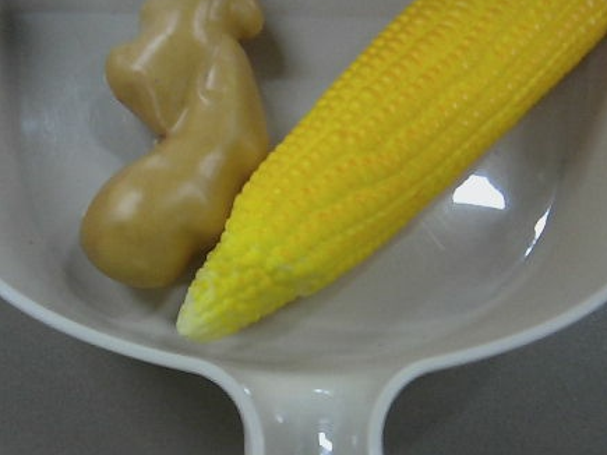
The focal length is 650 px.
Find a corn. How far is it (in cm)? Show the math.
Position in the image: (484, 42)
Endpoints: (338, 80), (444, 189)
Size in pixels = sqrt((444 - 338)**2 + (189 - 80)**2) = 152 px
Real size ~ 4.7 cm
Depth = focal length * real size / size in pixels = 650 * 4.7 / 152 = 20.1 cm
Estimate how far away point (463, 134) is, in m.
0.197
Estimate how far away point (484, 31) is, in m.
0.195
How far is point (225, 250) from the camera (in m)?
0.185
